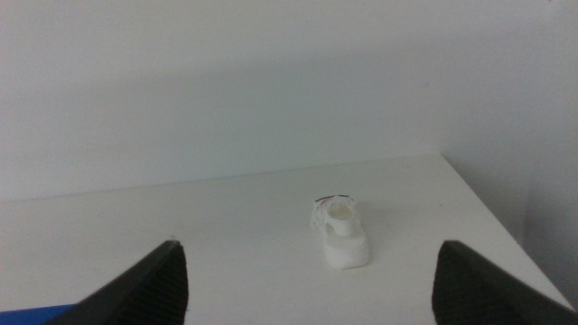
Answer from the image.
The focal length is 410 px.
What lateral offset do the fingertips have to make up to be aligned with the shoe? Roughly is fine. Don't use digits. Right forty-seven millimetres
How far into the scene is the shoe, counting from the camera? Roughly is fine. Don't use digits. Four hundred eighteen millimetres
